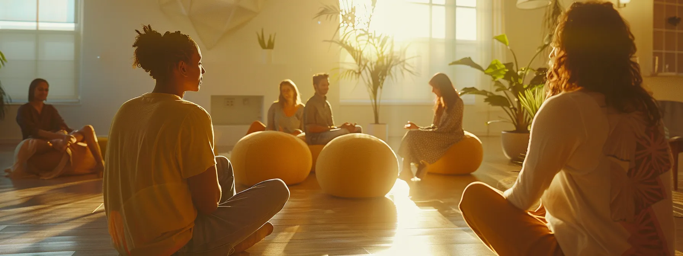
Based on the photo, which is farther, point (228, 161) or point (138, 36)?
point (228, 161)

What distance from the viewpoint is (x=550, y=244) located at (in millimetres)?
1481

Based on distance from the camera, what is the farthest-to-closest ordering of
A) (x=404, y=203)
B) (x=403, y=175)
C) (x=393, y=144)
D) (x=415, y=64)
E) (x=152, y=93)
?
(x=415, y=64)
(x=393, y=144)
(x=403, y=175)
(x=404, y=203)
(x=152, y=93)

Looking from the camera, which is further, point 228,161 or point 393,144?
point 393,144

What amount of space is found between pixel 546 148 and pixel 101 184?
4.15 meters

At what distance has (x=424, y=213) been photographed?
3322mm

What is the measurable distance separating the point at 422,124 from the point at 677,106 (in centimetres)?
488

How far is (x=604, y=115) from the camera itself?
137cm

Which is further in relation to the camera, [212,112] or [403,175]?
[212,112]

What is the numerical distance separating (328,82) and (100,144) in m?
2.52

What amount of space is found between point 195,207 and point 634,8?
29.8 ft

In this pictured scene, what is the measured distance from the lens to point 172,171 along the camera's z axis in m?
1.74

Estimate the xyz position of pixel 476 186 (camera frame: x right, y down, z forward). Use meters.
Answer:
(0.42, 0.18, 1.62)

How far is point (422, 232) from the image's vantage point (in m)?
2.83

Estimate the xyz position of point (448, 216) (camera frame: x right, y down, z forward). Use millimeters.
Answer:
(665, 551, 3215)

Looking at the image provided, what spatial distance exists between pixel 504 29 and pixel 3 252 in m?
9.05

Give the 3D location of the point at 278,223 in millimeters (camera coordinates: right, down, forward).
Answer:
(-364, 553, 2984)

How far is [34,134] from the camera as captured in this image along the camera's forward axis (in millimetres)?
4906

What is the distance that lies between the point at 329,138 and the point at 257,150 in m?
1.20

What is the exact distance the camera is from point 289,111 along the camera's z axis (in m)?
5.91

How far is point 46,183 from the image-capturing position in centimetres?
442

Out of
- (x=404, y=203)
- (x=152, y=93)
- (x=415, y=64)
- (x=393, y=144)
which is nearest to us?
(x=152, y=93)

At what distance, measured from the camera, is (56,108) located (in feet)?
26.4
